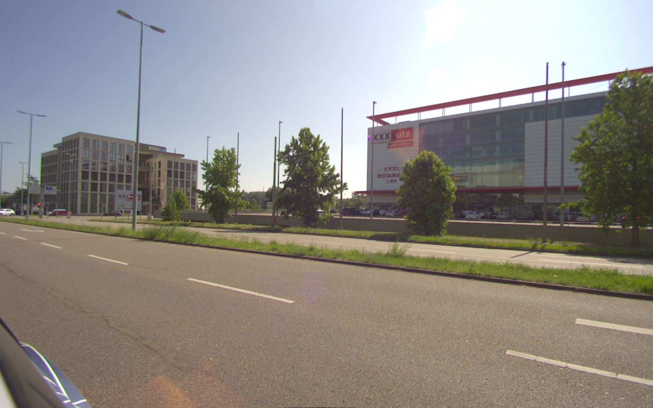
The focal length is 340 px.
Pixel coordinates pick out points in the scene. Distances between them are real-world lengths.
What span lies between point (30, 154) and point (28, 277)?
137ft

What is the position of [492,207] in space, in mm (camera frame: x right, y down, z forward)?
(34434, 915, 68330)

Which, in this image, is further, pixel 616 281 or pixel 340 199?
pixel 340 199

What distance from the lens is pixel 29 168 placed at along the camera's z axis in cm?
3882

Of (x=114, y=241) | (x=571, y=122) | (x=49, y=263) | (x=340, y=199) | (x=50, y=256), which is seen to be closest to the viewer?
(x=49, y=263)

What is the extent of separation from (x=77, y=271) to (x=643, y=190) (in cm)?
2479

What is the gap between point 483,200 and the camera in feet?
259

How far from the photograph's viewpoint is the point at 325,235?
26438 mm

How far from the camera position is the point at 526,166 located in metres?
73.7

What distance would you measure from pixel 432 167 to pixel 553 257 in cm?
1348

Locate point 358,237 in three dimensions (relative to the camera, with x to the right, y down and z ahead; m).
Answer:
(2.68, 2.46, 24.52)

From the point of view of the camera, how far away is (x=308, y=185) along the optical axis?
3466cm

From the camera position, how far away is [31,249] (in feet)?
41.9

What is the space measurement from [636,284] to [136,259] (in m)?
11.7

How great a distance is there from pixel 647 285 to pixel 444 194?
21.0m

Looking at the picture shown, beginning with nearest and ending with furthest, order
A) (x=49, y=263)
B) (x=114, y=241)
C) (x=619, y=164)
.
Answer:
(x=49, y=263) → (x=114, y=241) → (x=619, y=164)

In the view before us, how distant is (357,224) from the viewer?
38.2 metres

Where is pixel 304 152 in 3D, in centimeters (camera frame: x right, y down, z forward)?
(-171, -507, 3482)

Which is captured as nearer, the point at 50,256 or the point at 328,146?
the point at 50,256

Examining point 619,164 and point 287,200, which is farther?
point 287,200

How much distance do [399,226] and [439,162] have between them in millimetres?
9934

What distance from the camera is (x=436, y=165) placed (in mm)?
27046

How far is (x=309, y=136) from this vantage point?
35923mm
